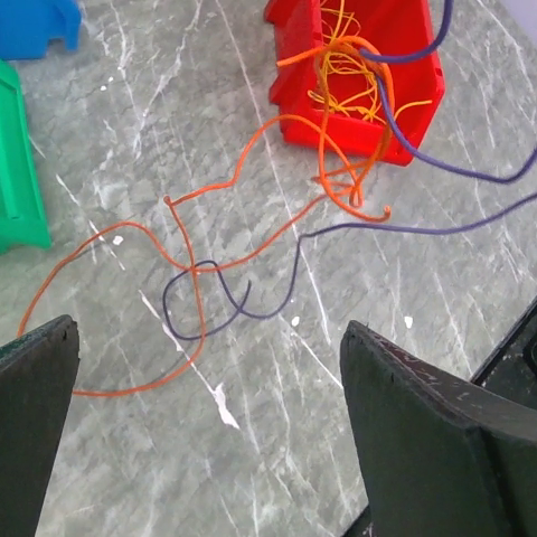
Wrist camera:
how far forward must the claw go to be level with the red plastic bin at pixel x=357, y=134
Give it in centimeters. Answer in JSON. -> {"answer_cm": 25.0}
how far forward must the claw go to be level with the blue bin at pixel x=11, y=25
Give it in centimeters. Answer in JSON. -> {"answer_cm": 23.4}
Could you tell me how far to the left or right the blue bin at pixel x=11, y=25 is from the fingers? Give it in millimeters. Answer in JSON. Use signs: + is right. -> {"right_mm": -136}
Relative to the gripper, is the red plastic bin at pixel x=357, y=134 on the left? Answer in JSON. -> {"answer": false}
